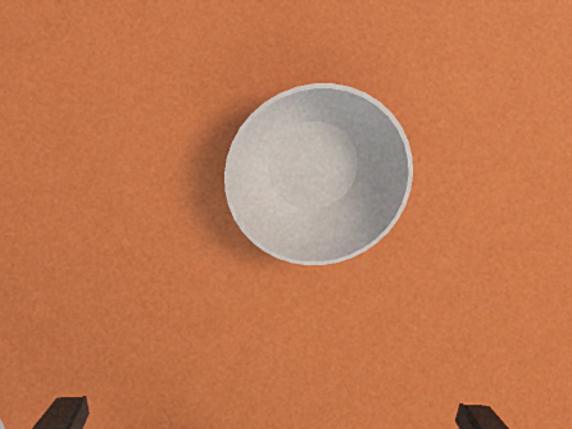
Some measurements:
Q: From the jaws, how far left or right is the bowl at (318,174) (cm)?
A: 4.1 centimeters to the right
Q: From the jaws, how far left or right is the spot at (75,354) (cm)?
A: 17.5 centimeters to the left
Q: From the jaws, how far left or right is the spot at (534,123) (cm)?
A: 19.6 centimeters to the right
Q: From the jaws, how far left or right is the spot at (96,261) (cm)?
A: 14.1 centimeters to the left
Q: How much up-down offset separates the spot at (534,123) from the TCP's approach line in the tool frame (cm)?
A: 2.3 centimeters up
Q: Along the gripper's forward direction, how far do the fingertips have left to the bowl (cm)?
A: 25.5 centimeters
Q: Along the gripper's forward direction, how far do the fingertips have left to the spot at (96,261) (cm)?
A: 26.1 centimeters
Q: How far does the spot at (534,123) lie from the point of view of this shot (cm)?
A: 33.5 centimeters
